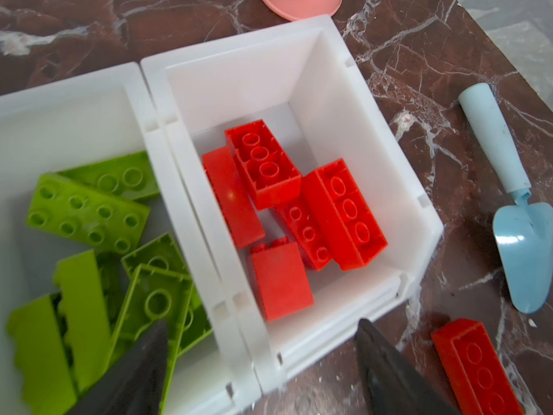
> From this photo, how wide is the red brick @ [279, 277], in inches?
1.2 in
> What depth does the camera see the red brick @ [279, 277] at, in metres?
0.164 m
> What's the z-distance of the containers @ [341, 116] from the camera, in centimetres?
17.5 cm
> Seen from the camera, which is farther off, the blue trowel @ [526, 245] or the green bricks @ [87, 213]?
the blue trowel
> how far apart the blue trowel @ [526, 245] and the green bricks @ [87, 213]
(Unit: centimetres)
33.6 cm
